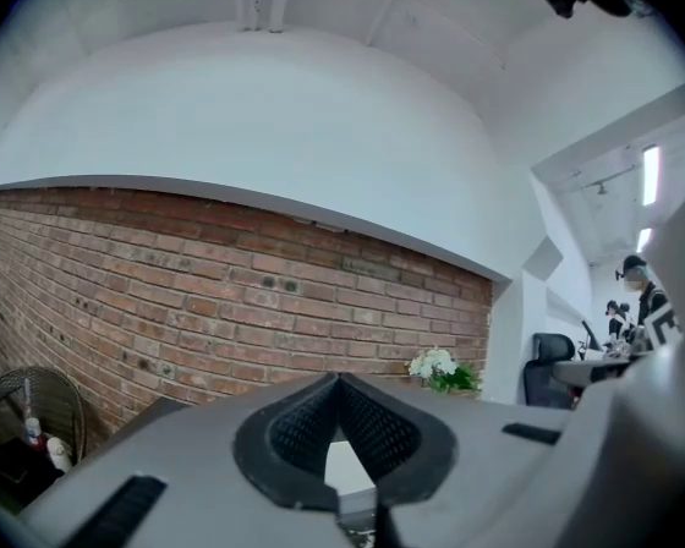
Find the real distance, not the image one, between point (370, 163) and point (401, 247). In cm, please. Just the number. 34.7
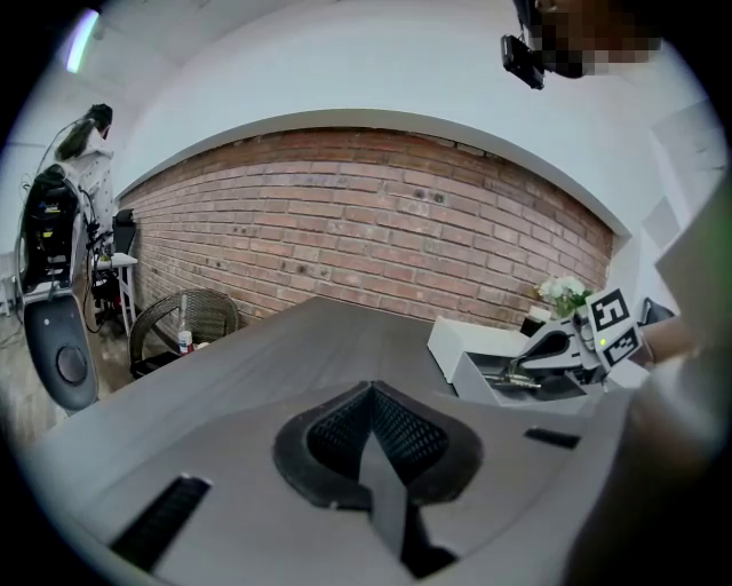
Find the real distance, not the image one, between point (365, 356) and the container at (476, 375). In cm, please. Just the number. 19.4
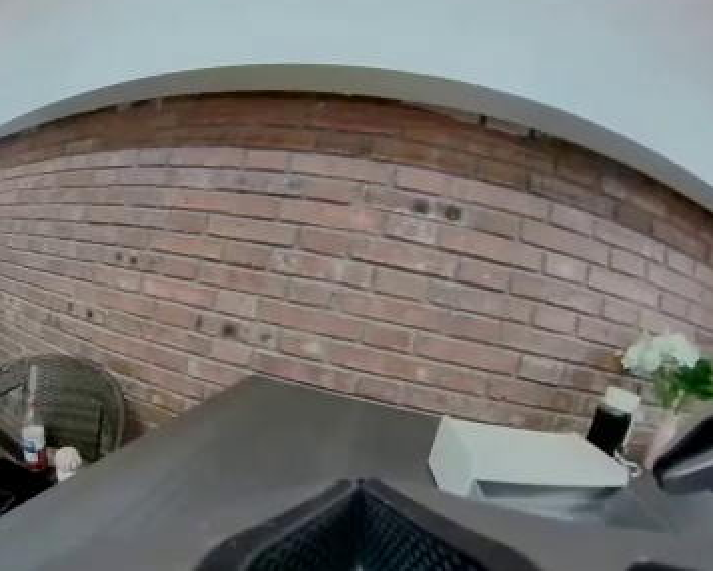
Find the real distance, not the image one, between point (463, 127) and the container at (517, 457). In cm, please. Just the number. 67.2
